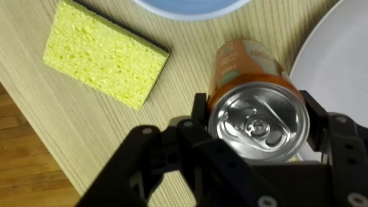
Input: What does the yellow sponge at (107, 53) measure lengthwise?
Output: Approx. 11.0 cm
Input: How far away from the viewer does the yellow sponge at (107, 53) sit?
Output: Approx. 24.7 cm
